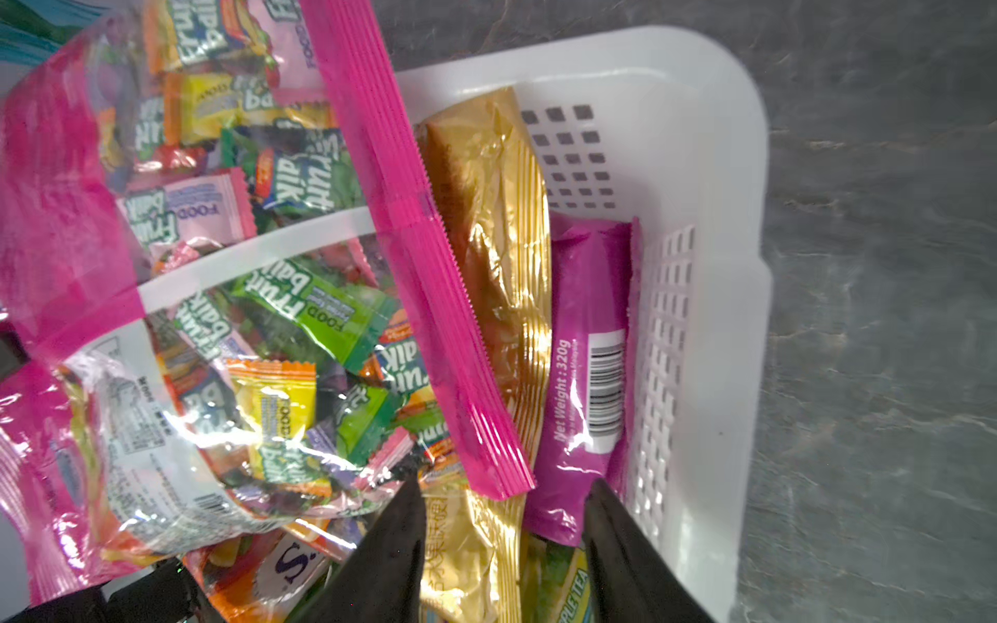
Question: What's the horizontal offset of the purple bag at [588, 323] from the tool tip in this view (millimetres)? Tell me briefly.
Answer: Looks like 33 mm right.

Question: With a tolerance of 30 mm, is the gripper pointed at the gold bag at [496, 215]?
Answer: no

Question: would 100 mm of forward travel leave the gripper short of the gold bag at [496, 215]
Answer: no

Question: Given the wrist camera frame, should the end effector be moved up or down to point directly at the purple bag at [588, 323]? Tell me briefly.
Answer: Direction: up.

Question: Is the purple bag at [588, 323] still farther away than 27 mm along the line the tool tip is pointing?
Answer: yes

